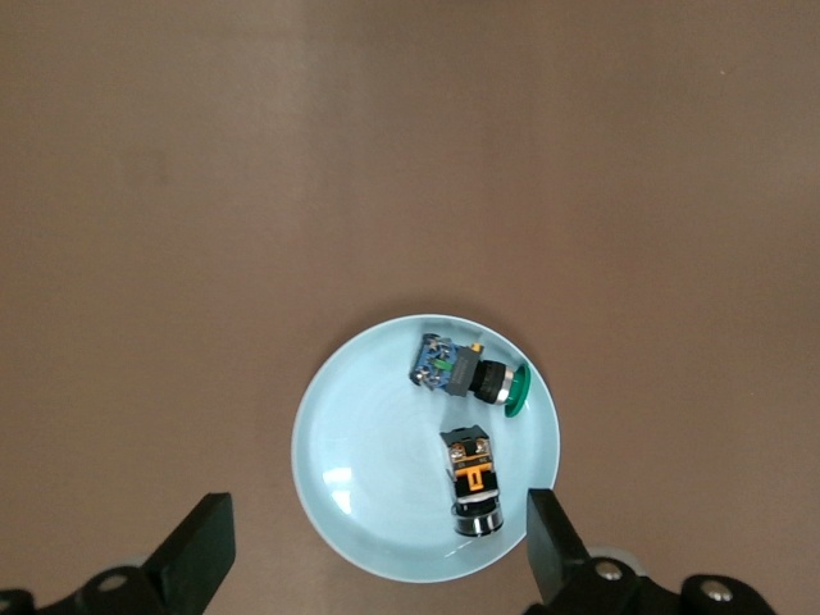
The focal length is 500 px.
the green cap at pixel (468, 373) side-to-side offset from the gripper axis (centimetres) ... 4.6 to the right
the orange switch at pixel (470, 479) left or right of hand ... right
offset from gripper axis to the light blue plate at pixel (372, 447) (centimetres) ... 2.0 to the left, 4.9 down
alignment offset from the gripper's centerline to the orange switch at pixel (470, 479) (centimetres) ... 4.7 to the right, 6.1 down
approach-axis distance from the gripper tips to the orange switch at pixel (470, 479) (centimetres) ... 15.7
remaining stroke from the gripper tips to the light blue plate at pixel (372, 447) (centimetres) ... 18.3
